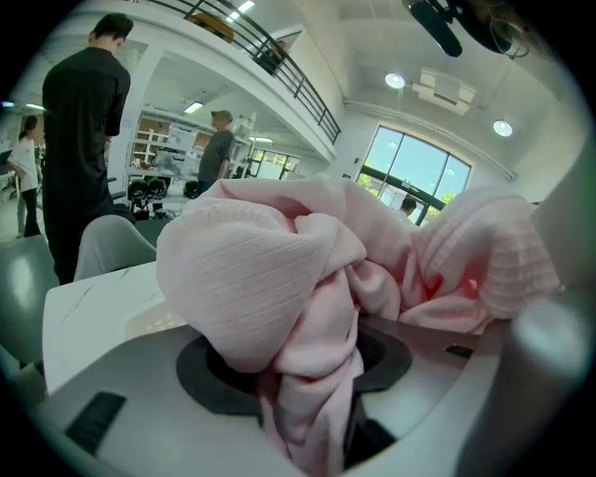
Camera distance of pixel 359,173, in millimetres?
roughly 4489 mm
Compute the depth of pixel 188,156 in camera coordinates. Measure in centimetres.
roughly 165.8 cm
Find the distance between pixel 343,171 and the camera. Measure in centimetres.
roughly 465.8 cm
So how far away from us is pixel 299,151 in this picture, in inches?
roughly 217.8 in
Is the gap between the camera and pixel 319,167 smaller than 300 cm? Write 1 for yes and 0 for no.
0
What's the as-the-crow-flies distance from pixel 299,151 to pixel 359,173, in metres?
roughly 2.791 m
